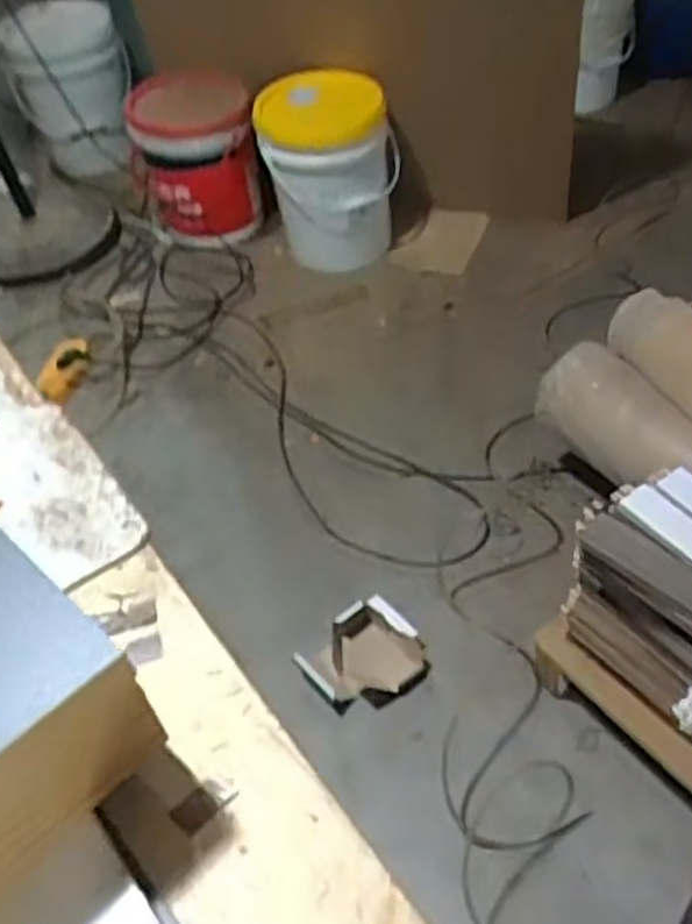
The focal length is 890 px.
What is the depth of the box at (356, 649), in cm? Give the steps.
Endpoints: (322, 697), (409, 622)
Physical span ≈ 19.0 cm
Span in pixels = √((409 - 322)² + (697 - 622)²) = 115 px
Distance = focal length · physical span / span in pixels = 890 · 19.0 / 115 = 147.0 cm
